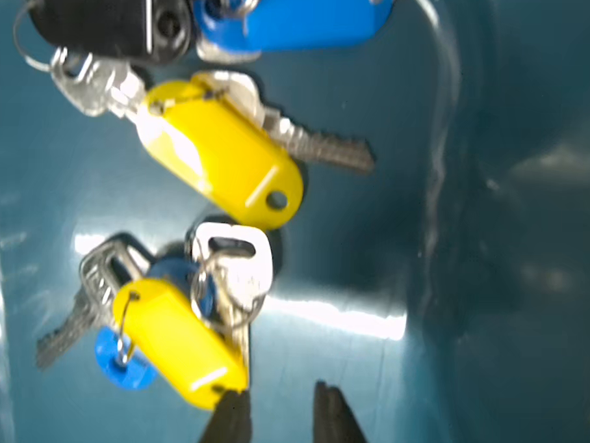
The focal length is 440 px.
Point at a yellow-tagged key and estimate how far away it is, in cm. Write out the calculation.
Pixel: (185, 349)
Opposite edges: (154, 366), (201, 321)
Apparent size = √((201 - 154)² + (366 - 321)²) = 65 px
True size ≈ 1.9 cm
Depth = focal length · true size / apparent size = 440 · 1.9 / 65 = 12.9 cm
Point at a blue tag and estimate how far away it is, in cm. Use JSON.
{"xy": [323, 5], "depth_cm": 10.4}
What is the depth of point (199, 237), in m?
0.12
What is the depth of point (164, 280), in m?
0.12
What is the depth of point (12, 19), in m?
0.12
